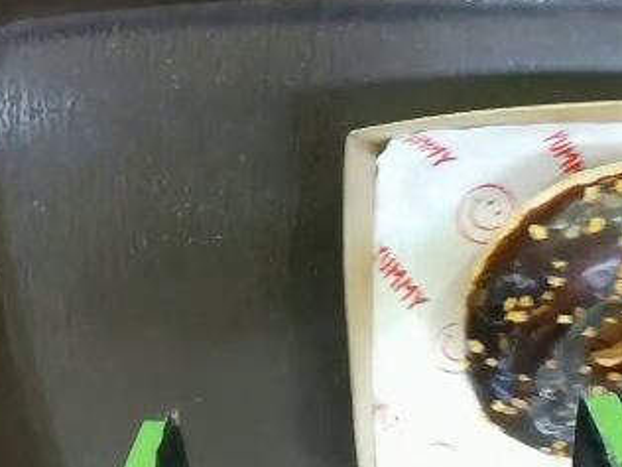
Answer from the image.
Find the distance between the chocolate donut at <619, 308> and the camera. Use centimeters. Round it.
18

How far from the camera would you say the point at <195, 26> is? Use centimeters. Round it.
19

What's the z-distance of the point at <607, 136> from the camera? Use centimeters. Round it.
19

Give me the depth of the point at <245, 16>. Use centimeters. Round it.
19

How far back is the point at <26, 276> relative to the point at <174, 454>, as seen by the camera? Use centimeters. Round it.
9

How far apart, point to point, are the point at <174, 454> and the chocolate donut at <619, 308>? Use centimeters. Round it.
12

Distance of the point at <317, 458> from the lens? Use centimeters. Round it.
24

